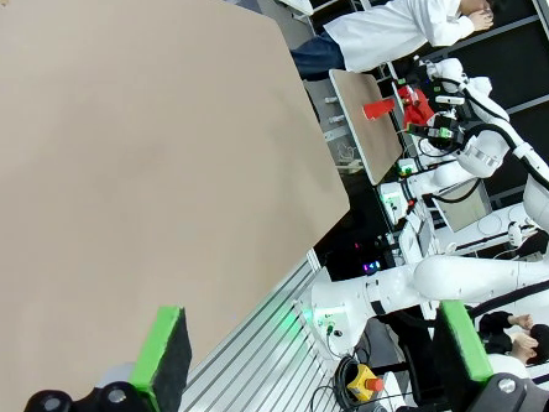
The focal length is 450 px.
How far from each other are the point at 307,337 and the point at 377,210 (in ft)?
4.102

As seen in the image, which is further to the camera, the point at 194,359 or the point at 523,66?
the point at 523,66

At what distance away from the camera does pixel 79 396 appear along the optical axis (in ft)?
1.237

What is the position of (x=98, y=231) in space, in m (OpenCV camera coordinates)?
(-0.195, 0.029, 0.471)

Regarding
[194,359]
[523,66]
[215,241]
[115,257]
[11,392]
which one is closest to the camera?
[11,392]

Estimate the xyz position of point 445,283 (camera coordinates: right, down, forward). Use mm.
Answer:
(387, 181, 963)

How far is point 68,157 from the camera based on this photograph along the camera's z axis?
45.9cm

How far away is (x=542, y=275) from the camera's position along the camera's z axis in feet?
2.771

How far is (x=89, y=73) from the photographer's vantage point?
52.1 cm

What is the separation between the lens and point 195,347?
0.543 meters

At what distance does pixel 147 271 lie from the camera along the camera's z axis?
517 millimetres

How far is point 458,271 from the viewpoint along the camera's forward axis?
0.955m

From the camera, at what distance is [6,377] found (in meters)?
0.319

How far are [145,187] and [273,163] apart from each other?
1.282ft

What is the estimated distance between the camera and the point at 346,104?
2.090 m

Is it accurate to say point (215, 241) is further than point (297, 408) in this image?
No

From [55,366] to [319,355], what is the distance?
839 millimetres

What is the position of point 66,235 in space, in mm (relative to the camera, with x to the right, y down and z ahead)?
(-215, 32, 429)

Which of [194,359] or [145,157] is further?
[145,157]

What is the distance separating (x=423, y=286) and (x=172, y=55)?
74.1 centimetres

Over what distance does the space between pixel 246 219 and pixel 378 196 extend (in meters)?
1.537

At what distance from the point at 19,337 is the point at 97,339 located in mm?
92

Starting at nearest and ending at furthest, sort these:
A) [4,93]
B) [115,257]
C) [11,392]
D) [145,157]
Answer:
[11,392]
[4,93]
[115,257]
[145,157]
